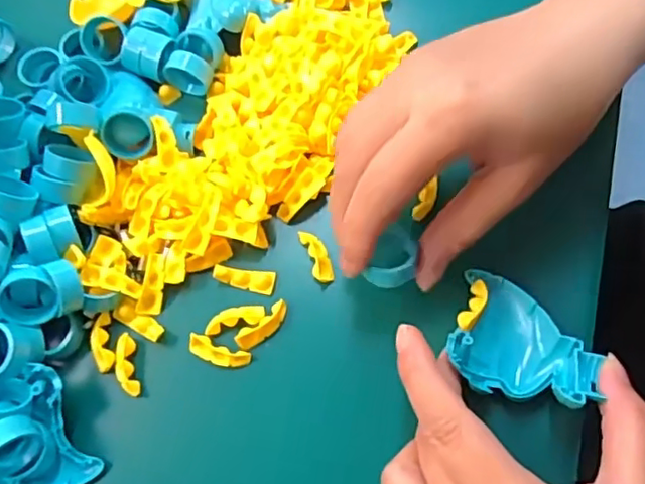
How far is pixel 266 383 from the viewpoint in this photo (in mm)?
300

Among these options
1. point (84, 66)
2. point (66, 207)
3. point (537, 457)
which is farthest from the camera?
point (84, 66)

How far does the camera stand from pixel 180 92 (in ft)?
1.148

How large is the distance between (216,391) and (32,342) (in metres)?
0.086

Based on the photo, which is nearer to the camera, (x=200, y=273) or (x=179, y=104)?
(x=200, y=273)

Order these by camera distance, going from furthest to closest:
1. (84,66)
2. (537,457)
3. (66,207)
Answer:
(84,66)
(66,207)
(537,457)

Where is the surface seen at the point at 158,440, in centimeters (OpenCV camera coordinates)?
(-7.6, 9.2, 28.8)

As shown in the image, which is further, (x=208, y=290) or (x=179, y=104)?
(x=179, y=104)

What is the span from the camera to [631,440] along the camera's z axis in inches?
9.44

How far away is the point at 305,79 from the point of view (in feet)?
1.068

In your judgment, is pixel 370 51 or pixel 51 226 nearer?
pixel 51 226

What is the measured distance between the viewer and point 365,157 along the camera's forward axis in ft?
0.804

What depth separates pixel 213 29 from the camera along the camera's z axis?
34.4 centimetres

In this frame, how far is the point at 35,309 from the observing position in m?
0.294

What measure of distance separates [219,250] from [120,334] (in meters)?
0.063

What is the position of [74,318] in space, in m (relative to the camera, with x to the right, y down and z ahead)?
(-0.119, 0.037, 0.299)

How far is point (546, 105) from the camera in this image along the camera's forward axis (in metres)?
0.229

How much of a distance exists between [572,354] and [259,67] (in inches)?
8.45

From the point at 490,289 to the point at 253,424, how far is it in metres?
0.131

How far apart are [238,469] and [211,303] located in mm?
80

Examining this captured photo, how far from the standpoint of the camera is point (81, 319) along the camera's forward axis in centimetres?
30.1

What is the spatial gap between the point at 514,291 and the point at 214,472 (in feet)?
0.541

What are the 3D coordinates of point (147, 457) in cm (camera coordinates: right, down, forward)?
(-8.0, 9.9, 28.5)
